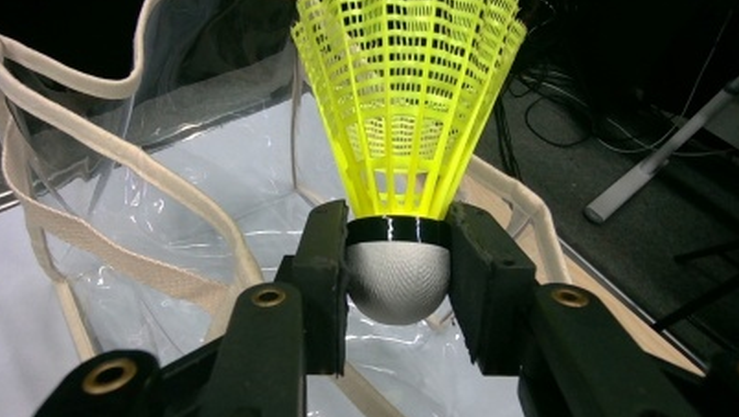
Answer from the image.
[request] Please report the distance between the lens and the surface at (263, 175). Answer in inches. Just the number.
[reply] 16.2
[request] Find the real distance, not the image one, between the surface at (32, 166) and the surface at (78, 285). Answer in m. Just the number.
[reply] 0.152
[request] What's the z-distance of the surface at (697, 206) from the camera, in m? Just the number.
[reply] 1.396
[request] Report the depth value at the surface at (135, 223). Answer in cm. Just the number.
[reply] 34.8
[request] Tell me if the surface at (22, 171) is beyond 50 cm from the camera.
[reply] no
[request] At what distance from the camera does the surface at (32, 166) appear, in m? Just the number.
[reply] 0.203
